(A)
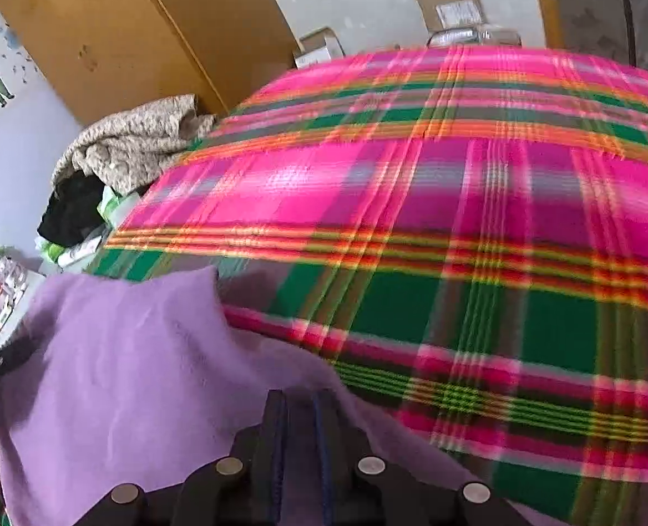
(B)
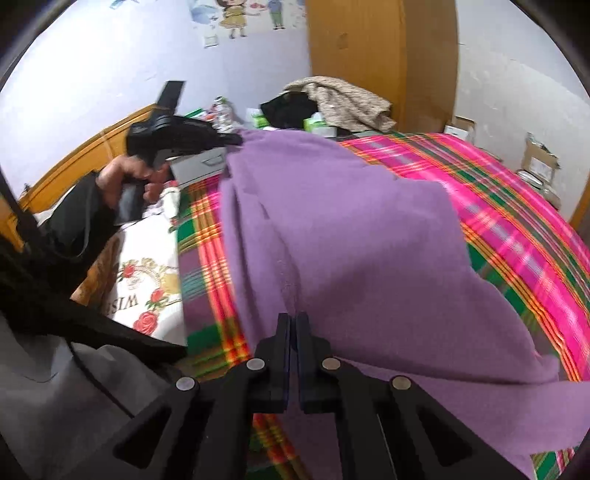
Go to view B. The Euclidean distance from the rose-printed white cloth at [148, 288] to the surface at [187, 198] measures 422 mm.
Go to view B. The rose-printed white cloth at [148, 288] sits 586 mm from the camera.
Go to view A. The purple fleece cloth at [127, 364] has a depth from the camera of 170 mm.
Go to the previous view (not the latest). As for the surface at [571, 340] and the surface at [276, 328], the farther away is the surface at [276, 328].
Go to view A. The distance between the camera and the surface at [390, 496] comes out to 61 mm.
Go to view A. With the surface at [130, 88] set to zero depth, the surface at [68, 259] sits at -233 mm.
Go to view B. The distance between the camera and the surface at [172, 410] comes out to 51 mm.
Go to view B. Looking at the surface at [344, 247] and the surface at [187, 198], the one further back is the surface at [187, 198].
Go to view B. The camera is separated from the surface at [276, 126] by 870 mm.
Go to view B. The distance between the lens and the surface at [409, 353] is 132 mm.
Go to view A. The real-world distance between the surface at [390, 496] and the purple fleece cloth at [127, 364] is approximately 171 mm.
